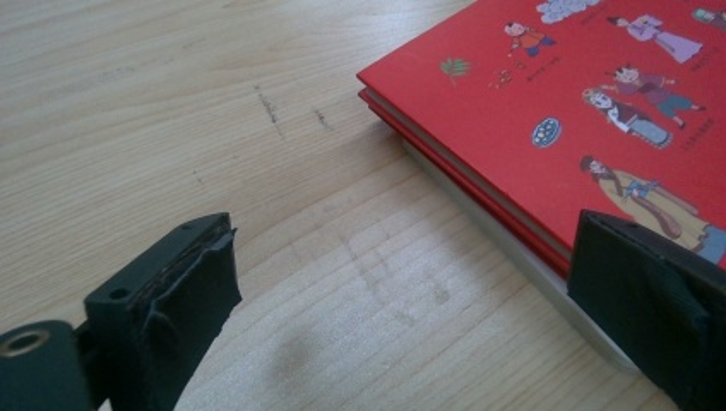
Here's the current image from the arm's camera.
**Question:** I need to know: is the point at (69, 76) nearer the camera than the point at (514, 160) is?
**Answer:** Nope

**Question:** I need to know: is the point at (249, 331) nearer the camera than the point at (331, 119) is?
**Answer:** Yep

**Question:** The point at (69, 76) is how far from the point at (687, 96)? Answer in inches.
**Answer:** 11.6

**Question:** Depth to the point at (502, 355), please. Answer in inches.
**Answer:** 5.0

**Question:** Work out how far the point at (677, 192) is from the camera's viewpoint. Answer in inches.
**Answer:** 4.7

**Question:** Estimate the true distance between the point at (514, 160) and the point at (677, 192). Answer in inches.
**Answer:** 2.0

